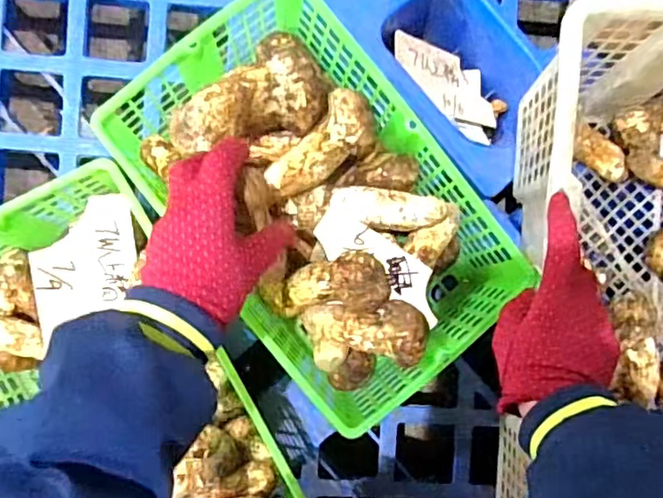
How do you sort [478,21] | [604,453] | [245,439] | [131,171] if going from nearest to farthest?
1. [604,453]
2. [131,171]
3. [245,439]
4. [478,21]

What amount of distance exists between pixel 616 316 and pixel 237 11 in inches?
17.40

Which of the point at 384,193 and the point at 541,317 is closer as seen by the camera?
the point at 541,317

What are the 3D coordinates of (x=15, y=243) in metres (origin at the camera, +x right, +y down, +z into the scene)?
(-0.282, -0.004, 0.529)

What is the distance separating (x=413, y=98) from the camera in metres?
0.61

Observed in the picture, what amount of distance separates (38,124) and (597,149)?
24.04 inches

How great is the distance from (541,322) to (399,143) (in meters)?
0.20

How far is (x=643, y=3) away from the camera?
1.437 ft

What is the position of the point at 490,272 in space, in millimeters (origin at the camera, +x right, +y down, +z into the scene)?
(152, 23, 562)

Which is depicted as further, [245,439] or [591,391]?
[245,439]

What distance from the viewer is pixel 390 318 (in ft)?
1.59

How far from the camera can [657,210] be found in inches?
23.36

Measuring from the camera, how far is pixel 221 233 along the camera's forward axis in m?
0.38

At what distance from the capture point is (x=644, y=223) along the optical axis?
0.60 metres

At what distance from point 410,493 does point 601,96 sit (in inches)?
16.76

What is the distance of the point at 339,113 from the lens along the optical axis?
47.7cm

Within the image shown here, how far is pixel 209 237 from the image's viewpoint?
37.5cm

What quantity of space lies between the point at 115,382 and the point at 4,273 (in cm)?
26.8

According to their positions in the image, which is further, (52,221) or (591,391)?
(52,221)

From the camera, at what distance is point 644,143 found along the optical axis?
560 millimetres

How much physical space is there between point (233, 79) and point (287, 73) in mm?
42

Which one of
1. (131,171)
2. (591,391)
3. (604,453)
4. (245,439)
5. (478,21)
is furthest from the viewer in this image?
(478,21)

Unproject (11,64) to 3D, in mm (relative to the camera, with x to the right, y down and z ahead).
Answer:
(-308, -176, 581)
